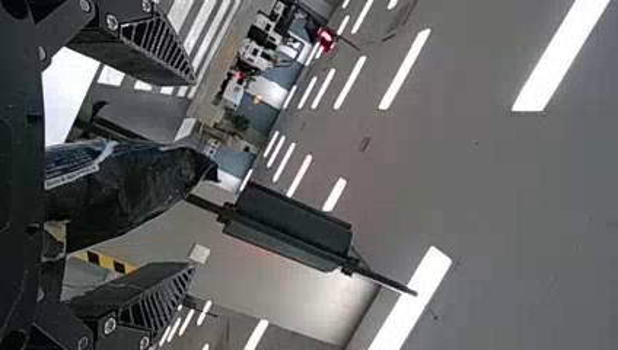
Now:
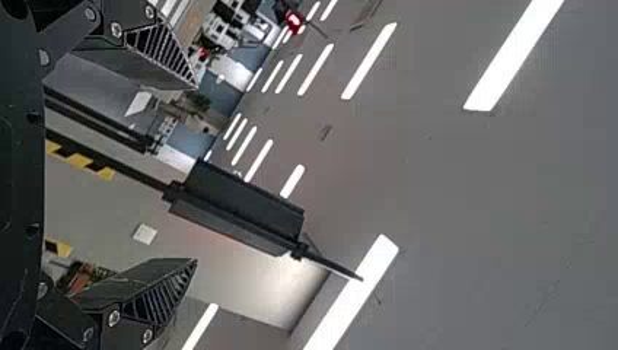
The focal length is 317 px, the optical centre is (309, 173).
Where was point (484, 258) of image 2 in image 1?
[550, 269]
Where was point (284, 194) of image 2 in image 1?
[327, 208]
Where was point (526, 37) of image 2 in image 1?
[578, 29]
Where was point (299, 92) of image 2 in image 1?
[335, 106]
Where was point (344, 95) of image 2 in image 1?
[382, 105]
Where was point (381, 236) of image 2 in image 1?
[431, 248]
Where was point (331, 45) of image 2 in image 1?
[364, 57]
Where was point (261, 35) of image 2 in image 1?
[294, 54]
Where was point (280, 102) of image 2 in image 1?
[317, 117]
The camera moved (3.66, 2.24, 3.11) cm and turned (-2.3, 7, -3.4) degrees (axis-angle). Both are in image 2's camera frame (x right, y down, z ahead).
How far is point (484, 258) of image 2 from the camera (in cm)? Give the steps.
In image 1: (550, 269)
Lens distortion: small
Corrected for the turn = (550, 269) rotated by (2.3, -7, 3.4) degrees = (487, 260)
Disparity in x = 487 - 484 = 3 px, too small to triangulate
Depth ≈ 174.1 cm
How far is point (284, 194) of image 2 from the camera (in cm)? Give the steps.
In image 1: (327, 208)
Lens distortion: small
Corrected for the turn = (327, 208) rotated by (2.3, -7, 3.4) degrees = (287, 195)
Disparity in x = 287 - 284 = 3 px, too small to triangulate
Depth ≈ 451.0 cm
